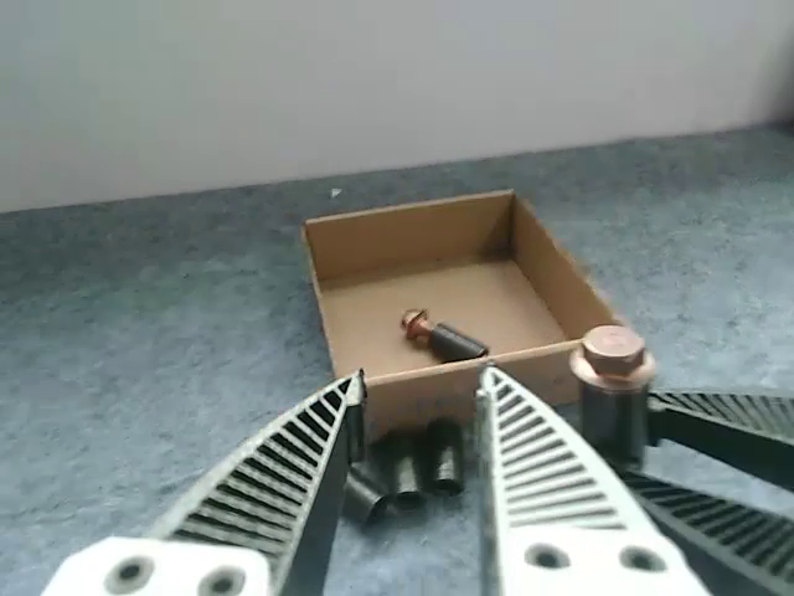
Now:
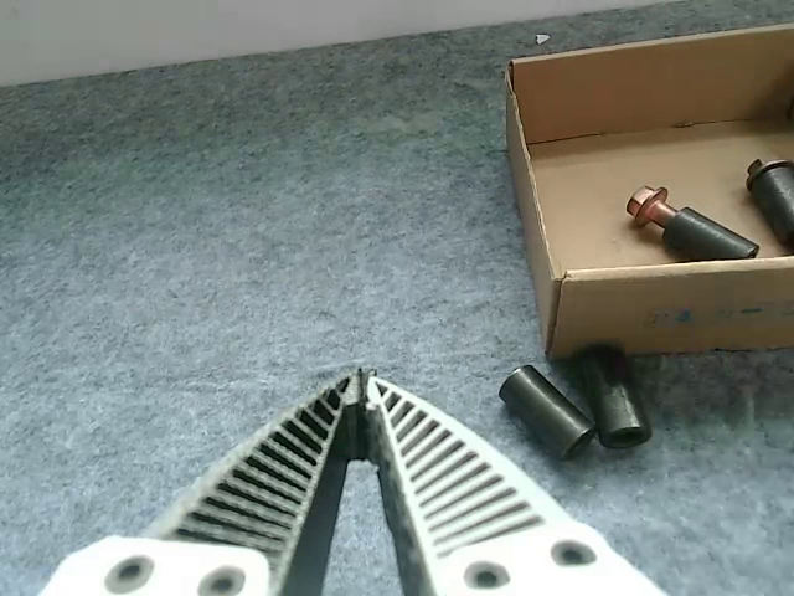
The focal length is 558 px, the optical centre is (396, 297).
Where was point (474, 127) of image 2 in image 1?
[286, 265]
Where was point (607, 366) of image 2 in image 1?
[392, 446]
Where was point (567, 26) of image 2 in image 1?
[355, 182]
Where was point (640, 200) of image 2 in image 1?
[408, 320]
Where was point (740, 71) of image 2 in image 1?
[469, 223]
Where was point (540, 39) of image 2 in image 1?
[334, 192]
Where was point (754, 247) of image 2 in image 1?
[484, 349]
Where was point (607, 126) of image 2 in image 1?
[386, 263]
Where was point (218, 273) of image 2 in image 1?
[58, 411]
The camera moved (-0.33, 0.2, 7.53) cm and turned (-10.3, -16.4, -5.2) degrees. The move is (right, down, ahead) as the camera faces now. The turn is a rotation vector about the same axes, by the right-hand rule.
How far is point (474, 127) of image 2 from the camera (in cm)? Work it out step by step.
In image 1: (286, 265)
Lens distortion: small
Corrected for the turn = (286, 265) rotated by (10.3, 16.4, 5.2) degrees = (455, 160)
Parallax in y = 160 - 127 = 33 px
Pixels from centre = 160 - 297 = -137 px
Depth = (focal length * move down - pixels from centre * move ahead) / parallax = (558 * 0.2 - (-137) * 7.53) / 33 = (111.6 - (-1031.61)) / 33 = 1143.21 / 33 = 34.6 cm
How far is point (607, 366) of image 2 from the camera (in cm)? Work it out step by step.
In image 1: (392, 446)
Lens distortion: small
Corrected for the turn = (392, 446) rotated by (10.3, 16.4, 5.2) degrees = (544, 352)
Parallax in x = 544 - 607 = -63 px
Pixels from centre = 544 - 396 = 148 px
Depth = (focal length * move right - pixels from centre * move ahead) / parallax = (558 * (-0.33) - 148 * 7.53) / (-63) = (-184.14 - 1114.44) / (-63) = -1298.58 / (-63) = 20.6 cm
